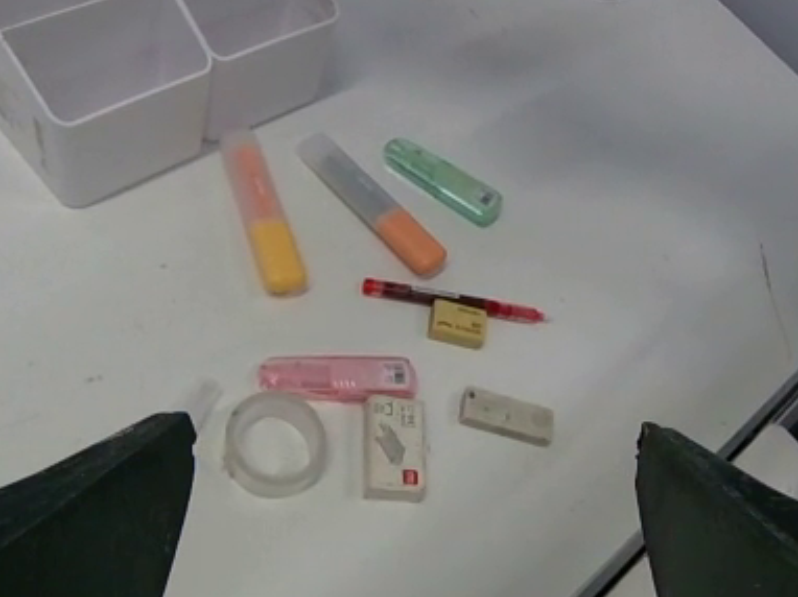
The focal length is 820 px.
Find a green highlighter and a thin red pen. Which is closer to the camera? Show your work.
Green highlighter: pixel (468, 195), depth ~ 53.4 cm
Thin red pen: pixel (381, 289), depth ~ 48.5 cm
Comparison: 48.5 < 53.4
Closer: thin red pen
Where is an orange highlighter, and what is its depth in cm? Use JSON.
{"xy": [339, 172], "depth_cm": 50.9}
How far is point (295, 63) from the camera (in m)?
0.498
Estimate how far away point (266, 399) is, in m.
0.414
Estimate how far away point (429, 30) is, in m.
0.620
